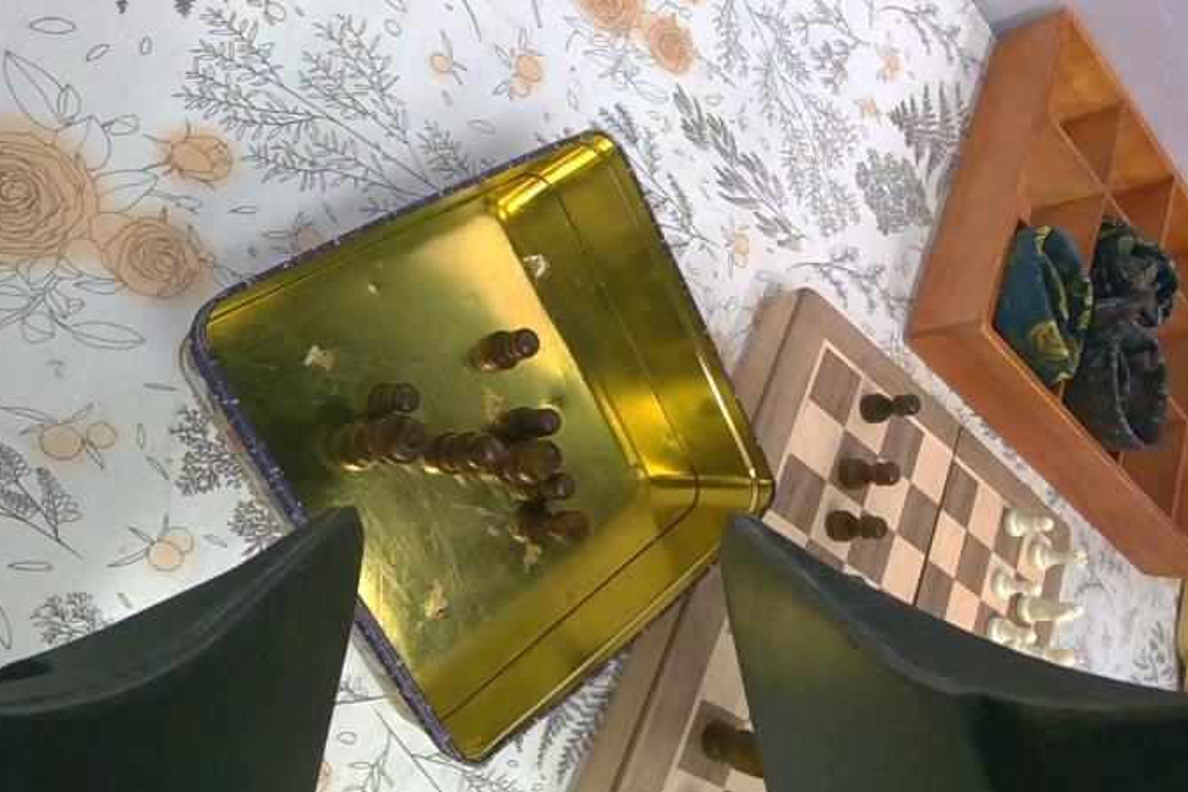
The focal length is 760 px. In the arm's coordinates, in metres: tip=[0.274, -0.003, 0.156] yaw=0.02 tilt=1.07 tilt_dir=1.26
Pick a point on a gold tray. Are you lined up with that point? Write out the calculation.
Gold tray: at (497, 616)
Spot straight below the gripper: (343, 520)
Gap right in the image: about 0.062 m
Gap up in the image: about -0.038 m
Image right, in the arm's axes = (cos(yaw), sin(yaw)) = (cos(0.02), sin(0.02)) = (1.000, 0.020)
Image up, in the arm's axes = (-sin(yaw), cos(yaw)) = (-0.020, 1.000)
Move = gap right * image right + gap up * image up = 0.062 * (1.000, 0.020) + (-0.038) * (-0.020, 1.000) = (0.063, -0.037) m
Goal = tip + move = (0.274, -0.003) + (0.063, -0.037) = (0.337, -0.040) m
Length of the move = sqrt(0.063^2 + (-0.037)^2) = 0.073 m
Lined up (within 0.02 m)? 0.073 >= 0.02, so no
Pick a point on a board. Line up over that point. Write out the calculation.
Board: at (813, 366)
Spot straight below the gripper: (343, 520)
Gap right in the image: about 0.225 m
Gap up in the image: about 0.076 m
Image right, in the arm's axes = (cos(yaw), sin(yaw)) = (cos(0.02), sin(0.02)) = (1.000, 0.020)
Image up, in the arm's axes = (-sin(yaw), cos(yaw)) = (-0.020, 1.000)
Move = gap right * image right + gap up * image up = 0.225 * (1.000, 0.020) + 0.076 * (-0.020, 1.000) = (0.223, 0.081) m
Goal = tip + move = (0.274, -0.003) + (0.223, 0.081) = (0.497, 0.078) m
Length of the move = sqrt(0.223^2 + 0.081^2) = 0.237 m
Already lined up (within 0.02 m)? 0.237 >= 0.02, so no
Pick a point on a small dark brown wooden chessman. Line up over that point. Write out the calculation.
Small dark brown wooden chessman: at (880, 406)
Spot straight below the gripper: (343, 520)
Gap right in the image: about 0.264 m
Gap up in the image: about 0.058 m
Image right, in the arm's axes = (cos(yaw), sin(yaw)) = (cos(0.02), sin(0.02)) = (1.000, 0.020)
Image up, in the arm's axes = (-sin(yaw), cos(yaw)) = (-0.020, 1.000)
Move = gap right * image right + gap up * image up = 0.264 * (1.000, 0.020) + 0.058 * (-0.020, 1.000) = (0.263, 0.063) m
Goal = tip + move = (0.274, -0.003) + (0.263, 0.063) = (0.537, 0.060) m
Length of the move = sqrt(0.263^2 + 0.063^2) = 0.270 m
Already lined up (within 0.02 m)? 0.270 >= 0.02, so no
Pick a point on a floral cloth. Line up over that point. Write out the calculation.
Floral cloth: at (1042, 313)
Spot straight below the gripper: (343, 520)
Gap right in the image: about 0.359 m
Gap up in the image: about 0.112 m
Image right, in the arm's axes = (cos(yaw), sin(yaw)) = (cos(0.02), sin(0.02)) = (1.000, 0.020)
Image up, in the arm's axes = (-sin(yaw), cos(yaw)) = (-0.020, 1.000)
Move = gap right * image right + gap up * image up = 0.359 * (1.000, 0.020) + 0.112 * (-0.020, 1.000) = (0.357, 0.119) m
Goal = tip + move = (0.274, -0.003) + (0.357, 0.119) = (0.631, 0.116) m
Length of the move = sqrt(0.357^2 + 0.119^2) = 0.376 m
Already lined up (within 0.02 m)? 0.376 >= 0.02, so no
